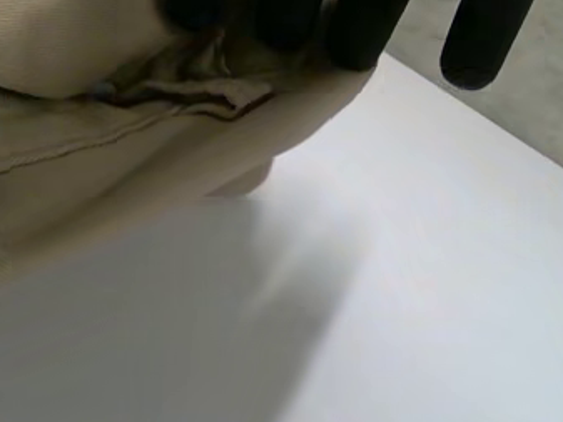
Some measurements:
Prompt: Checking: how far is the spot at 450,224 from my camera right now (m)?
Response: That's 0.334 m.

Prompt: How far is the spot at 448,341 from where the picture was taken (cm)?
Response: Depth: 24.7 cm.

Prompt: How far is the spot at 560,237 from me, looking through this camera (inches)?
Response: That's 16.0 in.

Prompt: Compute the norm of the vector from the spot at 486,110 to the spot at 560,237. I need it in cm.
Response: Just about 19.4 cm.

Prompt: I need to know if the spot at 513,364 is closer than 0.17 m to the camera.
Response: no

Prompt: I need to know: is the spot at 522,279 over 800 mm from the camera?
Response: no

